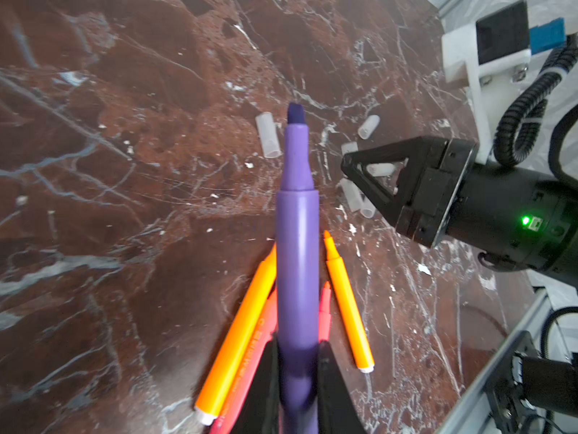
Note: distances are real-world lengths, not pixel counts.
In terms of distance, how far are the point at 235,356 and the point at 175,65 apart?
0.688 ft

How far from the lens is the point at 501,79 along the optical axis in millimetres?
154

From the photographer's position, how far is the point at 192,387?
0.156 meters

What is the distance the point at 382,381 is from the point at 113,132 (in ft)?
0.977

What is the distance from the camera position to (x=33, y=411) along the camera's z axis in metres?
0.121

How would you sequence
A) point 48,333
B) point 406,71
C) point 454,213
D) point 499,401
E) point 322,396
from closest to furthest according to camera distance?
point 322,396, point 48,333, point 454,213, point 499,401, point 406,71

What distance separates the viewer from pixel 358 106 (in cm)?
32.3

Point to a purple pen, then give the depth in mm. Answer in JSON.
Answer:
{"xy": [297, 225], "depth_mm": 76}

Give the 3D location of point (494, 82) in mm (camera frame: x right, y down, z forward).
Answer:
(137, -84, 156)

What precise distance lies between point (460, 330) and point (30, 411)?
42.0cm

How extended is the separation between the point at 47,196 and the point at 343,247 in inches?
8.75

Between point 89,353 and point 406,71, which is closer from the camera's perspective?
point 89,353

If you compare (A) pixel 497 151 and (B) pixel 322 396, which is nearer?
(B) pixel 322 396

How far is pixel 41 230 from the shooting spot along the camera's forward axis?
0.137 metres

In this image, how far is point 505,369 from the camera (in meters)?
0.347

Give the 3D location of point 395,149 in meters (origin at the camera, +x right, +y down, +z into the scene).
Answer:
(0.081, -0.048, 0.180)

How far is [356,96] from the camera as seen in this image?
12.81 inches

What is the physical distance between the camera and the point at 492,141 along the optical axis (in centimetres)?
14.7
